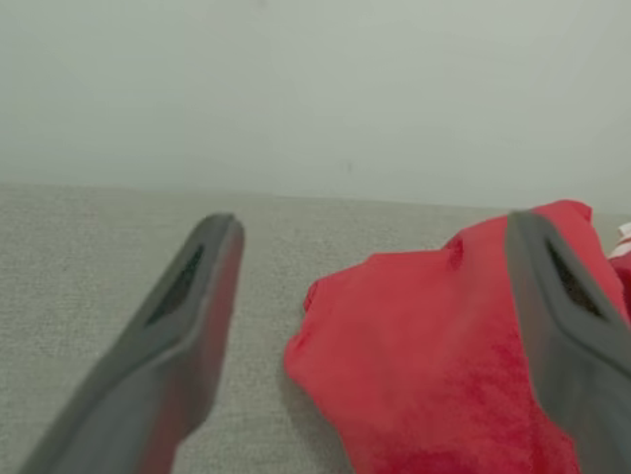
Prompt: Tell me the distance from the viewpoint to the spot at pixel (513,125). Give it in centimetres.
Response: 72.6

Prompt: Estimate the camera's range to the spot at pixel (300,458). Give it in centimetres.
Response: 23.7

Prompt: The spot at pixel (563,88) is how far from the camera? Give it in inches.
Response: 28.1

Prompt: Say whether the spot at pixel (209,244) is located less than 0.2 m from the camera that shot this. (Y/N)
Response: Y

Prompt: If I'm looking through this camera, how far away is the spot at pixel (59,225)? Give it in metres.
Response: 0.351

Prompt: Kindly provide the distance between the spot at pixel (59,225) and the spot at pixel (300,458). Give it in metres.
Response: 0.191

